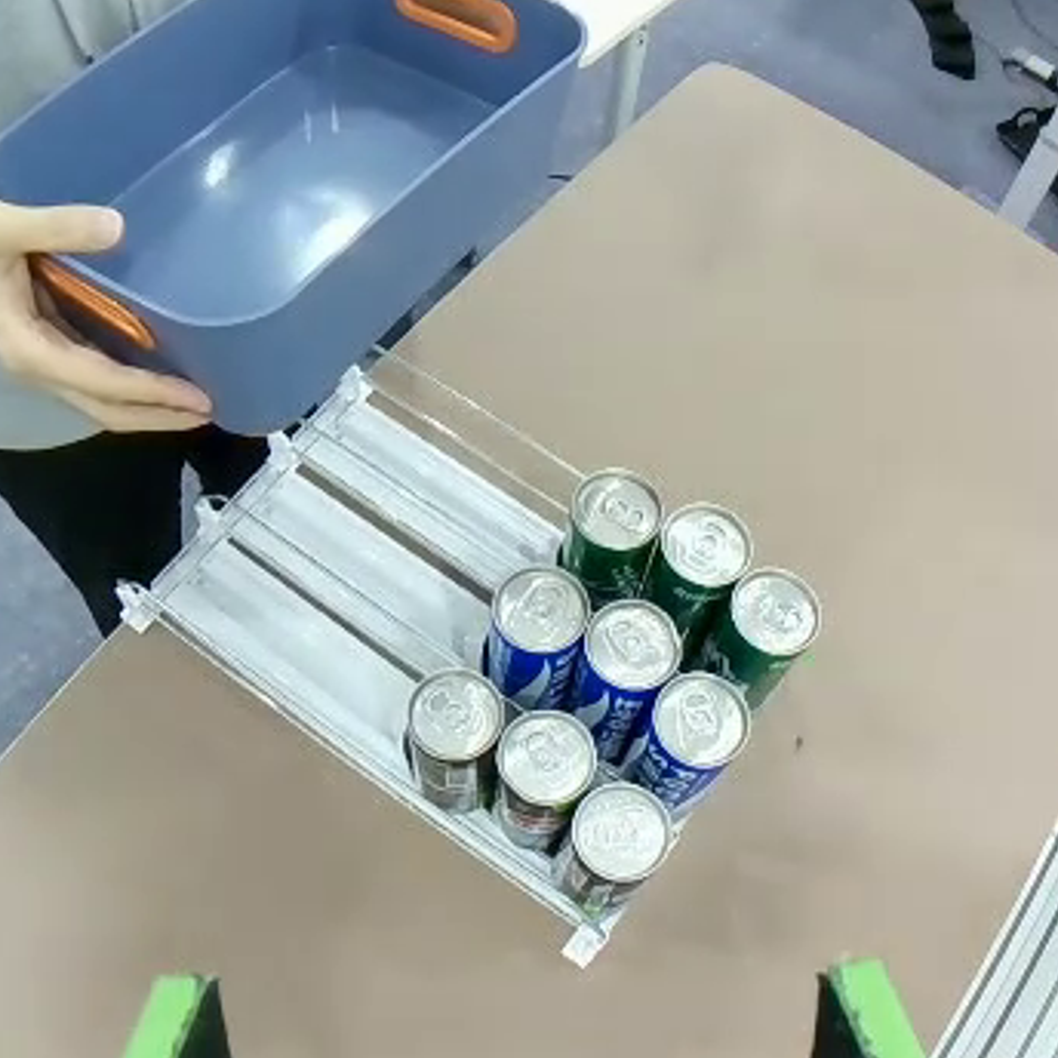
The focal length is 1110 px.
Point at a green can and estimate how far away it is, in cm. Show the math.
Location: (619, 512)
Opposite edges: (571, 527), (651, 551)
Size in pixels = sqrt((651 - 571)**2 + (551 - 527)**2) = 84 px
True size ~ 4.4 cm
Distance = focal length * true size / size in pixels = 1110 * 4.4 / 84 = 58.1 cm
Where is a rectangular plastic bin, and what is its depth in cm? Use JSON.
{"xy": [339, 115], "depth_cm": 58.6}
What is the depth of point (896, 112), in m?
2.29
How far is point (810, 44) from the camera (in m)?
2.36
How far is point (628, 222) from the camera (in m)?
0.88
